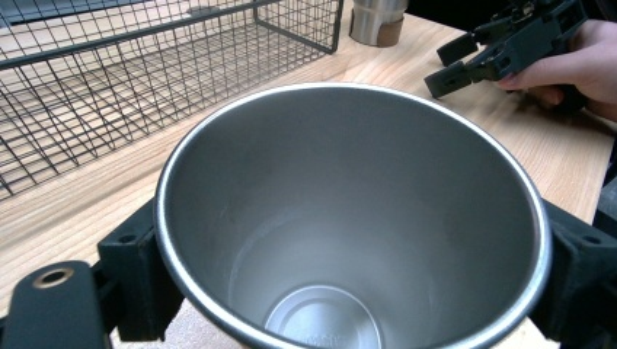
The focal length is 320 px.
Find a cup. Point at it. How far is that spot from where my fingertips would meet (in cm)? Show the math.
Where the fingertips would meet: pixel (337, 192), depth ≈ 11.2 cm
Cup: pixel (349, 218), depth ≈ 12.0 cm
Ahead = object depth - fingertip depth = 12.0 - 11.2 = 0.8 cm
Right of the fingertips ≈ 0.6 cm
Down from the fingertips ≈ 1.0 cm
Straight-line distance = √(ahead² + right² + down²) = √(0.8² + 0.6² + 1.0²) = 1.4 cm
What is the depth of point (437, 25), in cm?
49.1
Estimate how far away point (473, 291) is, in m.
0.074
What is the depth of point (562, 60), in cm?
25.7
